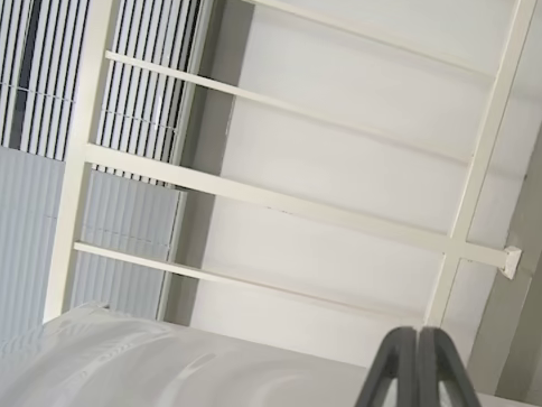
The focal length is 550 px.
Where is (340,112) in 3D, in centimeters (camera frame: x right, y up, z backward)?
(14.2, 18.6, -116.1)

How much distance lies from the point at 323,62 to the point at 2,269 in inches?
31.22

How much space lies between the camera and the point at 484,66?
110.4cm

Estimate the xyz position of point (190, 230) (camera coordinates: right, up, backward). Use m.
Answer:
(-0.160, -0.057, -1.210)

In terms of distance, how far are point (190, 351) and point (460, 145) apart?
755mm

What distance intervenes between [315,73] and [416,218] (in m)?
0.360

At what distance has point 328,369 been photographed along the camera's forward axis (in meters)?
0.622

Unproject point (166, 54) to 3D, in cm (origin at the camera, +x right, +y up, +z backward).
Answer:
(-19.2, 28.0, -115.4)

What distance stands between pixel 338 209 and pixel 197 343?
0.565 metres

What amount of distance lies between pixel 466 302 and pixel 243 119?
2.042ft

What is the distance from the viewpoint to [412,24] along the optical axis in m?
1.120

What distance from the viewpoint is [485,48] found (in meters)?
1.103

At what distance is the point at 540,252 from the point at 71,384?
0.865 m

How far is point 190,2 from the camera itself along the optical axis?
3.768 ft

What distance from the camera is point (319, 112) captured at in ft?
3.800

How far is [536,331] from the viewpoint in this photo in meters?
1.018

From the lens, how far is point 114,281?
48.46 inches

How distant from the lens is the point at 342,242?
118.8 cm
